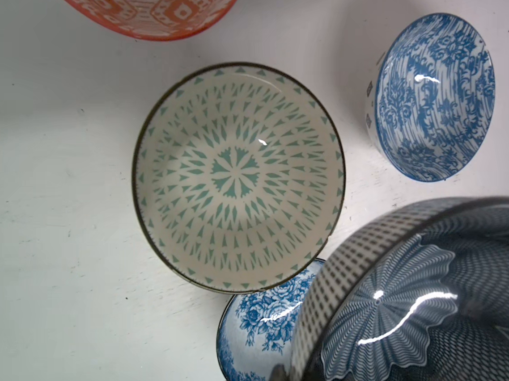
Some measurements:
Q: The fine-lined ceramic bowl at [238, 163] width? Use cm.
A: about 11.3 cm
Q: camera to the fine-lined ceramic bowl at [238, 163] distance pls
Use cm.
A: about 20.7 cm
